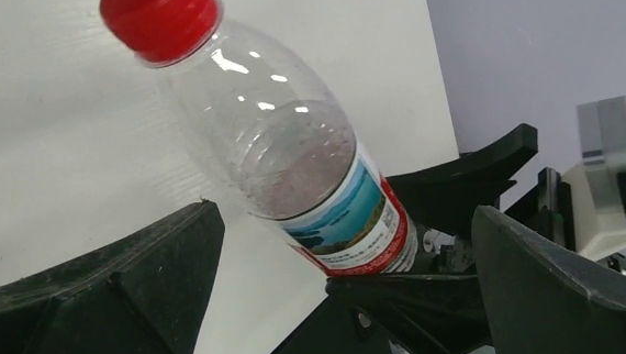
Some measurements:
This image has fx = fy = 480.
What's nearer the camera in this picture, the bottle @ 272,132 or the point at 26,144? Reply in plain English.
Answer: Checking the bottle @ 272,132 against the point at 26,144, the one with less depth is the bottle @ 272,132.
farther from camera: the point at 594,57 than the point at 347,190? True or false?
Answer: True.
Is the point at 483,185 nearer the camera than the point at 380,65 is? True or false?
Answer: True.
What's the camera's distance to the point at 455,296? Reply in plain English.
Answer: The z-distance from the camera to the point at 455,296 is 23.9 cm.
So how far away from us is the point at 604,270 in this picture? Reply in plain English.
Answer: From the viewpoint of this photo, the point at 604,270 is 8.7 cm away.
